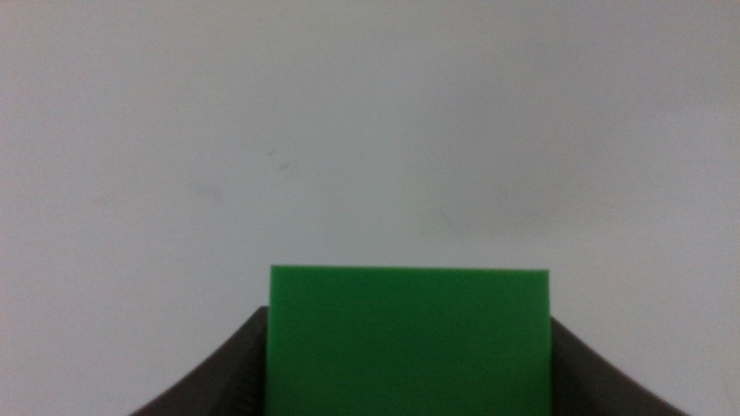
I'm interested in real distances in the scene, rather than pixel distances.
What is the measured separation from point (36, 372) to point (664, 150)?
28.1 cm

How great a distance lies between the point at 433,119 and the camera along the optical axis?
23.2 centimetres

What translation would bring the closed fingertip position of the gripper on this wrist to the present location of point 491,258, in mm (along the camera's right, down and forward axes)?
(45, -10, 103)

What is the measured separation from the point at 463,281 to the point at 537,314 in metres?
0.016

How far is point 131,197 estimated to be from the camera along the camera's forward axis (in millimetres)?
228

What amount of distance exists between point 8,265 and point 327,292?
0.613ft

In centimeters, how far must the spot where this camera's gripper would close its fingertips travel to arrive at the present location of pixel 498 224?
11.9

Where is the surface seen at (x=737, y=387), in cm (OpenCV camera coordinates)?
(14.8, 7.3, 21.1)

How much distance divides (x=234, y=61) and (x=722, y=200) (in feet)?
0.725

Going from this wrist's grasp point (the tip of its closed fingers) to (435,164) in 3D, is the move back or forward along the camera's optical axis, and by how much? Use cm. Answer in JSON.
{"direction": "forward", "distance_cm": 11.0}

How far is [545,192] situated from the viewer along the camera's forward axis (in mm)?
226

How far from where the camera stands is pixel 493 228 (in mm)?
224

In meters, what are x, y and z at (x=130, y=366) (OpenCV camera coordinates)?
(-0.099, 0.066, 0.217)

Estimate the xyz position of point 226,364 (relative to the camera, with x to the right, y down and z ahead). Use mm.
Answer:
(-24, 27, 89)

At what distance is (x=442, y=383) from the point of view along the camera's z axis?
10.3cm

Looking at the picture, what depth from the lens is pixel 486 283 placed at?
0.358 feet

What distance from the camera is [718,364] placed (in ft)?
0.697

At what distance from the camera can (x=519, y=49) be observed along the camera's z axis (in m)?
0.236

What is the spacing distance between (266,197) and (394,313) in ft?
0.439

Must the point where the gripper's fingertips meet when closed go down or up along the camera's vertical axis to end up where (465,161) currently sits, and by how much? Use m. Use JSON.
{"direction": "up", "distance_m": 0.052}

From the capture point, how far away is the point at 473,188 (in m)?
0.227

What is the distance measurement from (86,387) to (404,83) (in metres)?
0.185
